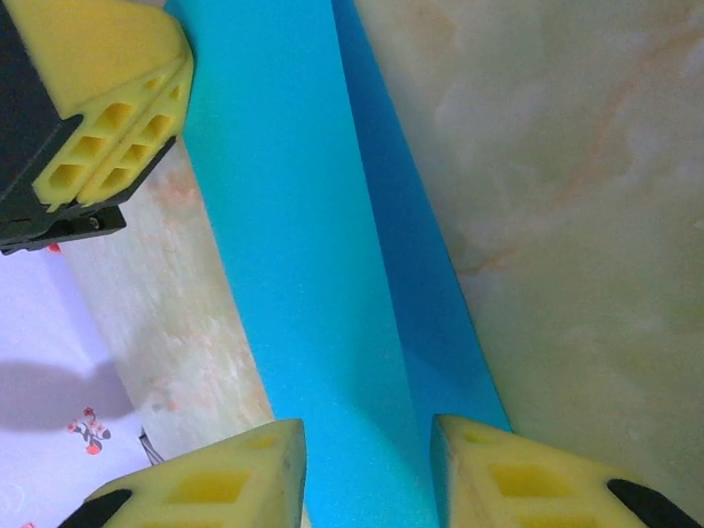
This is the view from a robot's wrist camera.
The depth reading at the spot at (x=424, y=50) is 7.5 cm.
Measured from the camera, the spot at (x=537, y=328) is 7.8 cm away.
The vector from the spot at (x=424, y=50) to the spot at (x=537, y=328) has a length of 5.2 cm.
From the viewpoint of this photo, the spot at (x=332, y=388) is 12.8 cm away.
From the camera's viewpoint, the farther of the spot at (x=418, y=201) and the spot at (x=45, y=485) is the spot at (x=45, y=485).
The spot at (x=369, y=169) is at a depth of 8.7 cm.
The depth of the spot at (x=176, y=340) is 28.1 cm.
